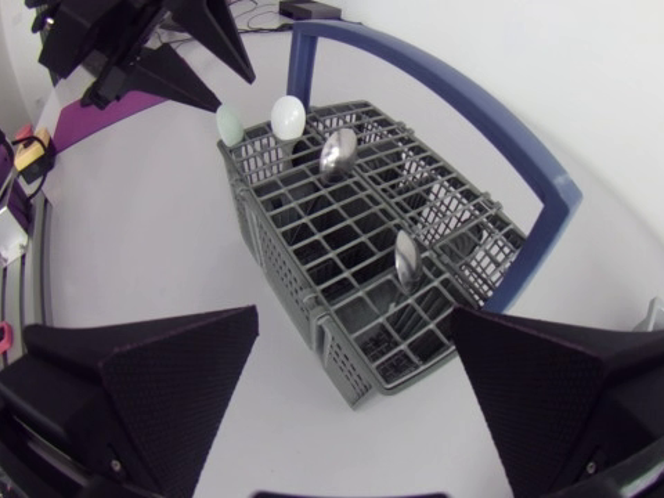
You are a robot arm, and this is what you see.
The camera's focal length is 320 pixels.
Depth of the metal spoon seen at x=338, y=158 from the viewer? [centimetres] approximately 18.9 cm
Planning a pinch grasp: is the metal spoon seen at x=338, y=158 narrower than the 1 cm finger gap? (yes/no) no
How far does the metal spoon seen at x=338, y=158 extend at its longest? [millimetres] approximately 32 mm
